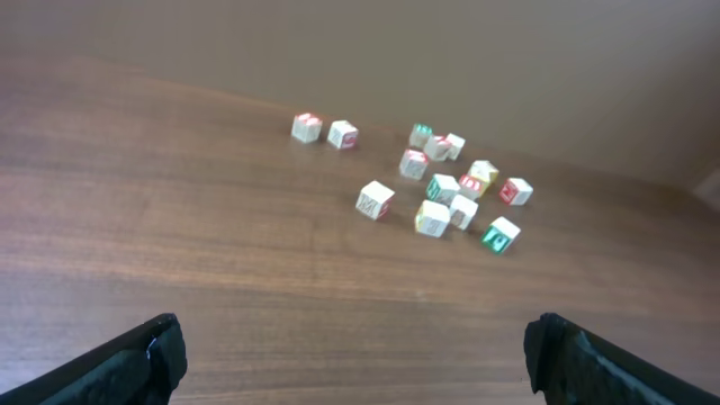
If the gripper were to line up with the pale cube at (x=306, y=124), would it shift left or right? left
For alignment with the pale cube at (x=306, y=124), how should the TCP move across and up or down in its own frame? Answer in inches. left: 3.0 inches / down: 2.1 inches
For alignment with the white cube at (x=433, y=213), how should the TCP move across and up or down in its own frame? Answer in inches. right: 3.3 inches / down: 4.9 inches
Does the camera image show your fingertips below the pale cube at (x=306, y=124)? yes
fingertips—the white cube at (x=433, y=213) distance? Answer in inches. 13.3 inches
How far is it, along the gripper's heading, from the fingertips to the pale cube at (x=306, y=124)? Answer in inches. 17.1 inches
